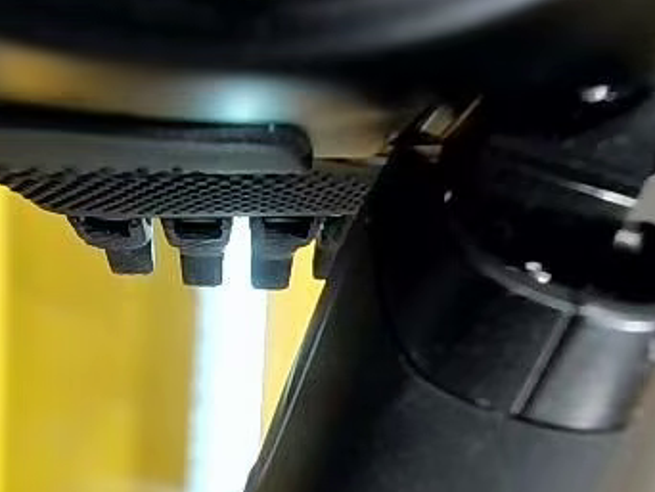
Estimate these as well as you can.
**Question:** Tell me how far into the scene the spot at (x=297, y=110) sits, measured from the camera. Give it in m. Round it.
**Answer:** It's about 0.06m away.

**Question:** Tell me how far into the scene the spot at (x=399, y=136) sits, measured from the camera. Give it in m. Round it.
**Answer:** It's about 0.07m away.

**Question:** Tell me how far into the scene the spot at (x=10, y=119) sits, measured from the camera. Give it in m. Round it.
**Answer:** It's about 0.06m away.

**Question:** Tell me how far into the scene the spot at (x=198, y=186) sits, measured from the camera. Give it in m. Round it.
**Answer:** It's about 0.09m away.

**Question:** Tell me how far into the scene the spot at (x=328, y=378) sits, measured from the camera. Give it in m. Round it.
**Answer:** It's about 0.07m away.

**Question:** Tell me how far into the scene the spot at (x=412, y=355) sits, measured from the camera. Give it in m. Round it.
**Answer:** It's about 0.06m away.

